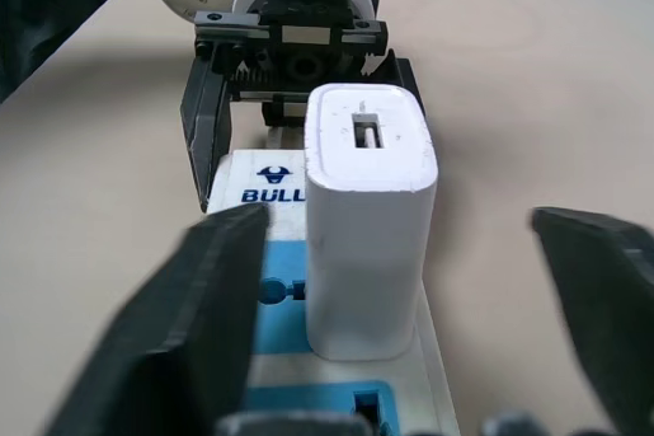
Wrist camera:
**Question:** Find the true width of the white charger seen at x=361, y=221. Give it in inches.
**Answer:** 1.0in

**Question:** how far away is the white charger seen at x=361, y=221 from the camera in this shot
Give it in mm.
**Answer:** 95mm

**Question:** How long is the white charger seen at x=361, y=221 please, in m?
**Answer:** 0.064m

